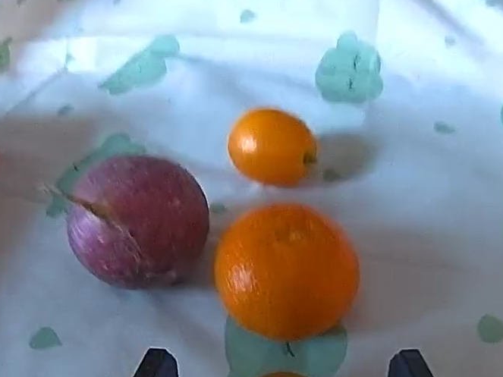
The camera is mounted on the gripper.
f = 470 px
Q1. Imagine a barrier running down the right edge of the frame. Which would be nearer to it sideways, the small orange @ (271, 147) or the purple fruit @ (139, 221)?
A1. the small orange

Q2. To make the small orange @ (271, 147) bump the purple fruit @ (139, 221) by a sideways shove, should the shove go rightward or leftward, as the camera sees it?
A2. leftward

